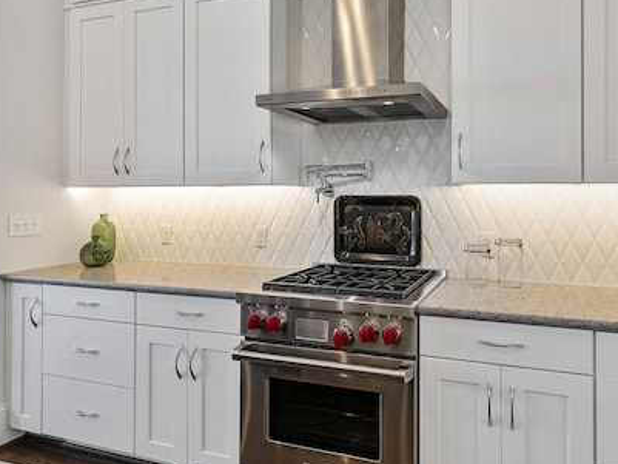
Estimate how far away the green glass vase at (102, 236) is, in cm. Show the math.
Edge pixels: (101, 213), (112, 260)
Real span: about 28.4 cm
Span in the image = sqrt((112 - 101)^2 + (260 - 213)^2) = 48 px
Focal length: about 500 px
Depth = focal length * real span / span in the image = 500 * 28.4 / 48 = 295.8 cm
